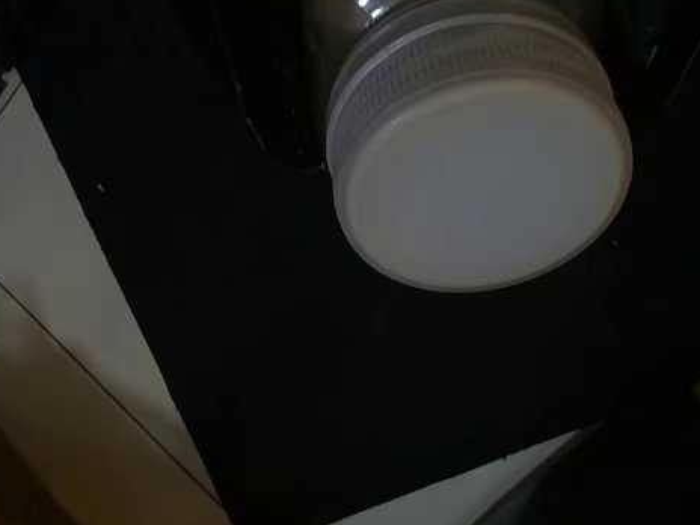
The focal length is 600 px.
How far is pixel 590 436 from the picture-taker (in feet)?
2.02

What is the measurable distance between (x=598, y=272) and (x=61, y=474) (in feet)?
2.48

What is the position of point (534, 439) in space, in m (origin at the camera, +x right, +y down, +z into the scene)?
(0.211, 0.202, 0.675)

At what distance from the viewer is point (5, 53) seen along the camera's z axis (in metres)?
0.75

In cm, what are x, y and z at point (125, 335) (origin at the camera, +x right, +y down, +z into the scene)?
(-28.9, 9.5, 80.0)

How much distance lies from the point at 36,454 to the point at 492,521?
0.62m

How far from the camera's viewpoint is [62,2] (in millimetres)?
732

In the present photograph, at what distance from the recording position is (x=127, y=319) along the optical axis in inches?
31.26

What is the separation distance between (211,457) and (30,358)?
0.949 feet

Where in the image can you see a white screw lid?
(480, 159)

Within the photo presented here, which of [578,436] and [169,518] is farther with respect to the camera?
[169,518]

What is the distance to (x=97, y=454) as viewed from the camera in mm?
838

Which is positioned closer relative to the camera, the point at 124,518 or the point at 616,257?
the point at 616,257

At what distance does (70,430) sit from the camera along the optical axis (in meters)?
0.84

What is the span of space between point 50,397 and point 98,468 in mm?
117

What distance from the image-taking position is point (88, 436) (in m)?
0.84

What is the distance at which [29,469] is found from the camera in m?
0.86
